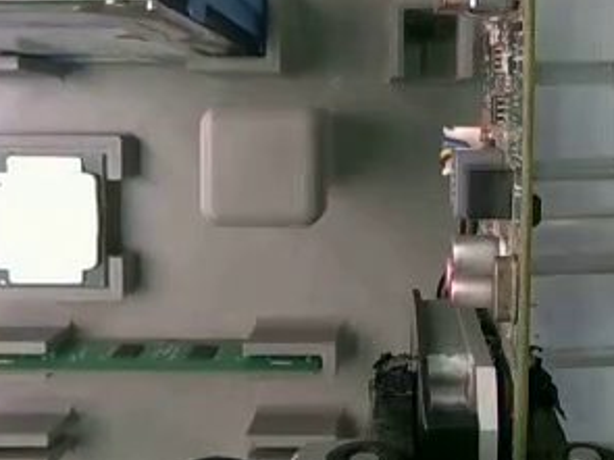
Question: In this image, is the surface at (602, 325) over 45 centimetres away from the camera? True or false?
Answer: false

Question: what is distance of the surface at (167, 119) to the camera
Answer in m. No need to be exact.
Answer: 0.34 metres

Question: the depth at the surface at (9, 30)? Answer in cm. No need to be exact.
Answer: 24 centimetres

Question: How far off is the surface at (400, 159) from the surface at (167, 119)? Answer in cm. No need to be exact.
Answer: 10 centimetres

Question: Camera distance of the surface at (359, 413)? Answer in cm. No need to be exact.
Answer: 35 centimetres

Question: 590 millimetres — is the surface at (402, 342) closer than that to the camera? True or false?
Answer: true

